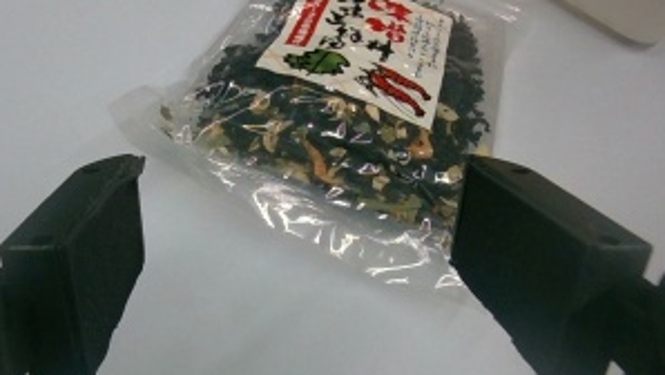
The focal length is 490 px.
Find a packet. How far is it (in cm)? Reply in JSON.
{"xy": [329, 114], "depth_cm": 24.9}
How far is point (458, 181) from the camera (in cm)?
24.4
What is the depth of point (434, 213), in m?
0.233
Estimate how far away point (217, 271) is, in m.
0.221
